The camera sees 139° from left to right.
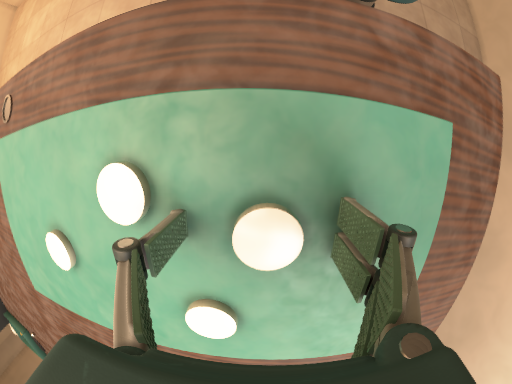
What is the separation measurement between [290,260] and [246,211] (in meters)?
0.058

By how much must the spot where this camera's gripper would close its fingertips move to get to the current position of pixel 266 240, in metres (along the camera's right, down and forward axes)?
(0.004, 0.006, -0.002)

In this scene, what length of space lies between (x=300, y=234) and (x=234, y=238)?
0.055 metres

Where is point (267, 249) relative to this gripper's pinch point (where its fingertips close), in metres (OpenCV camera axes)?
(0.005, 0.015, 0.000)

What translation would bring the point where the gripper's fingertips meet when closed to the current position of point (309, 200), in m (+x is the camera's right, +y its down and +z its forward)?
(0.041, -0.026, 0.003)

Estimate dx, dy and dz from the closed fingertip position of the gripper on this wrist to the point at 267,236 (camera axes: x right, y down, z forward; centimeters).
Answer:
(0.5, 0.3, -0.3)

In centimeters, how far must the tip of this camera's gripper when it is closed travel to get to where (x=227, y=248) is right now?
4.1

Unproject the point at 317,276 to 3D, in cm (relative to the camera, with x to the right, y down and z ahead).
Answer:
(6.2, 8.6, 19.6)

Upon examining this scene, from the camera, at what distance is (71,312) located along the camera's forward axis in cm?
26.3

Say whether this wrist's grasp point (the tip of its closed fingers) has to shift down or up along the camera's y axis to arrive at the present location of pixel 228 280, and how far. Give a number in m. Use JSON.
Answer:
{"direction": "down", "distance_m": 0.056}

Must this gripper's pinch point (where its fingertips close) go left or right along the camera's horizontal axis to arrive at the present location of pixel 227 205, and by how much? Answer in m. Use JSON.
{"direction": "left", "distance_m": 0.029}

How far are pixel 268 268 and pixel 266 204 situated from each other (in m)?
0.058

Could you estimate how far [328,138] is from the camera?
0.531 feet

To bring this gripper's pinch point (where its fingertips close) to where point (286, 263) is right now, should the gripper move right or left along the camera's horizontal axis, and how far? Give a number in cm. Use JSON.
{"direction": "right", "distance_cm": 2.2}

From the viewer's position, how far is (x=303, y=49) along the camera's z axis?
0.150 metres

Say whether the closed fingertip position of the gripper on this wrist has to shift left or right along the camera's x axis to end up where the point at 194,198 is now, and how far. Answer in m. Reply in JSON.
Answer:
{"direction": "left", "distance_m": 0.058}

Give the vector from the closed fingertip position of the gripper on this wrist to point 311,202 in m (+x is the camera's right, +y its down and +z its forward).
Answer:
(0.043, -0.025, 0.004)

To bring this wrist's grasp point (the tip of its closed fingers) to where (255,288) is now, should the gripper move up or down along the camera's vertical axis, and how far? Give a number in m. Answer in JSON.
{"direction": "down", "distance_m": 0.066}

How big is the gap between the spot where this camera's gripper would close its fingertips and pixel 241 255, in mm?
28

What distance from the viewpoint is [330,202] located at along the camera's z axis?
0.176m
